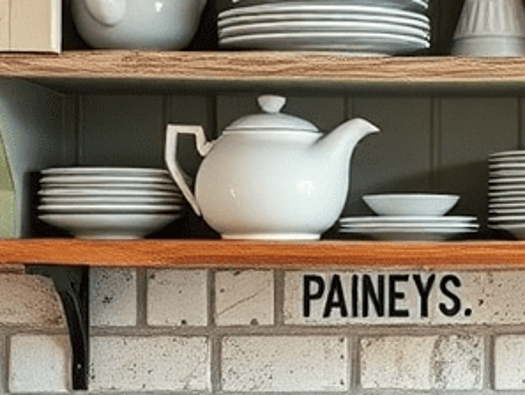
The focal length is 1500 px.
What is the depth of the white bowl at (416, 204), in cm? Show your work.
Edge pixels: (364, 203), (457, 203)
Physical size ≈ 12.6 cm
Size in the image = 457 − 364 = 93 px
Distance = focal length × physical size ÷ size in the image = 1500 × 12.6 ÷ 93 = 203.2 cm
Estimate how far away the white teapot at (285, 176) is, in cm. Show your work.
Edge pixels: (165, 132), (377, 132)
Physical size ≈ 27.9 cm
Size in the image = 377 − 165 = 212 px
Distance = focal length × physical size ÷ size in the image = 1500 × 27.9 ÷ 212 = 197.4 cm
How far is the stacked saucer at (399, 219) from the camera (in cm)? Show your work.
Edge pixels: (338, 222), (478, 222)
Physical size ≈ 19.1 cm
Size in the image = 478 − 338 = 140 px
Distance = focal length × physical size ÷ size in the image = 1500 × 19.1 ÷ 140 = 204.6 cm
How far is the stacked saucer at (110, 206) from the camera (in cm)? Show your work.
Edge pixels: (37, 202), (183, 202)
Physical size ≈ 19.6 cm
Size in the image = 183 − 37 = 146 px
Distance = focal length × physical size ÷ size in the image = 1500 × 19.6 ÷ 146 = 201.4 cm
